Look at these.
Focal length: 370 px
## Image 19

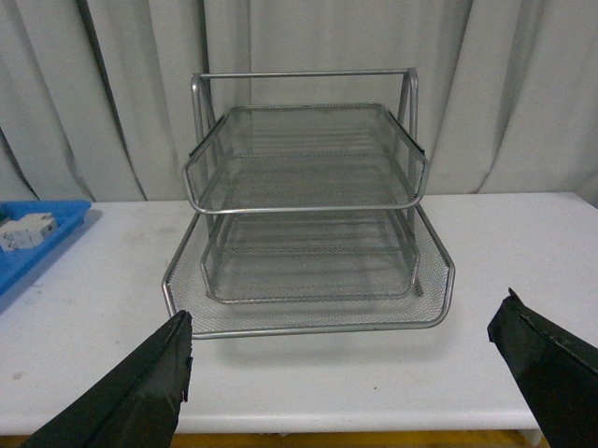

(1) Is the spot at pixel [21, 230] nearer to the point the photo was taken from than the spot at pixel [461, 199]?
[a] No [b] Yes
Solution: b
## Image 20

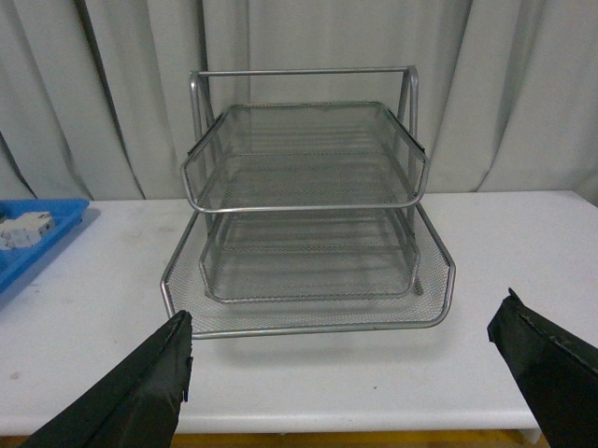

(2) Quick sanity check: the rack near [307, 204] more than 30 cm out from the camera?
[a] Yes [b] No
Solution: a
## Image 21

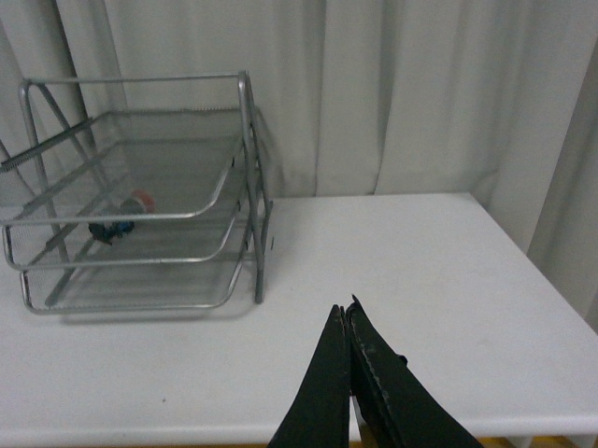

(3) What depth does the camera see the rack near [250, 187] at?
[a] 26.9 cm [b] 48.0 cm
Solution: b
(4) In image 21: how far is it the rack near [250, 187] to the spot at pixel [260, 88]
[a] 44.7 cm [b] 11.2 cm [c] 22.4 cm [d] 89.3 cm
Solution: c
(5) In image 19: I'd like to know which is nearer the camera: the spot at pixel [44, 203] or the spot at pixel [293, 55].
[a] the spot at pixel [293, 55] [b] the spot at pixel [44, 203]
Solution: a
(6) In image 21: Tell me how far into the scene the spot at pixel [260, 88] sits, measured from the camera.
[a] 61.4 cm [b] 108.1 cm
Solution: a
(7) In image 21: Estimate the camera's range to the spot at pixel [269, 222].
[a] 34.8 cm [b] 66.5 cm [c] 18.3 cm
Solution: b
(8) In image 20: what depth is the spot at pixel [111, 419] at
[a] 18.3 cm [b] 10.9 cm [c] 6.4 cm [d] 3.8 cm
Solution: c
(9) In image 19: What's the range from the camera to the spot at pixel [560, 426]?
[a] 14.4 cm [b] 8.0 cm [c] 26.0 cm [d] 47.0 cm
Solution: b
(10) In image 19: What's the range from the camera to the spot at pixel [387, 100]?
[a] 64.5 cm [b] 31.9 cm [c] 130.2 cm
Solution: a
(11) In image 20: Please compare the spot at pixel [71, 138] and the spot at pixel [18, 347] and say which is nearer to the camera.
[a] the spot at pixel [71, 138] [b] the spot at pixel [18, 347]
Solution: b
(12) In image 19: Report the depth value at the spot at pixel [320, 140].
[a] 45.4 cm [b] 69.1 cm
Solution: b
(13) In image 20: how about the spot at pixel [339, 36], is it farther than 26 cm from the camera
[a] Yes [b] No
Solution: a
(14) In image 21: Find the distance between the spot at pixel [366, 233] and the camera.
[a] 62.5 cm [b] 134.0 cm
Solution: a
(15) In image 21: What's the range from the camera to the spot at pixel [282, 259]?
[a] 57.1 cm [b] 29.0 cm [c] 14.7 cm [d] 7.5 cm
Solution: a
